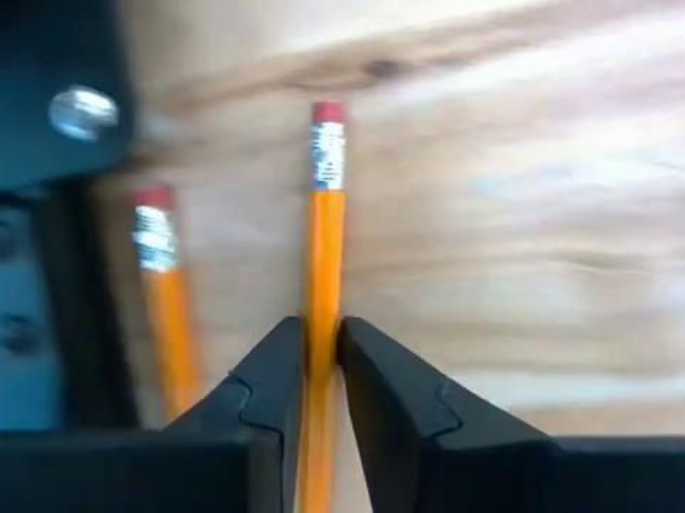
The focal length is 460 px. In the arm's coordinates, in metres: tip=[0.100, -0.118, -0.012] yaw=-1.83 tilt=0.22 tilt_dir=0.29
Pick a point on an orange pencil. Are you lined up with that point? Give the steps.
Orange pencil: at (324, 271)
Going straight down, the gripper lands at: (330, 337)
Offset right in the picture: about -0.002 m
Offset up in the picture: about 0.016 m
Picture right, in the arm's axes = (cos(yaw), sin(yaw)) = (cos(-1.83), sin(-1.83)) = (-0.256, -0.967)
Picture up, in the arm's axes = (-sin(yaw), cos(yaw)) = (0.967, -0.256)
Move = offset right * picture right + offset up * picture up = -0.002 * (-0.256, -0.967) + 0.016 * (0.967, -0.256) = (0.016, -0.002) m
Target = tip + move = (0.100, -0.118) + (0.016, -0.002) = (0.116, -0.120) m
Length of the move = sqrt(0.016^2 + (-0.002)^2) = 0.016 m
Lined up (within 0.02 m)? 0.016 < 0.02, so yes
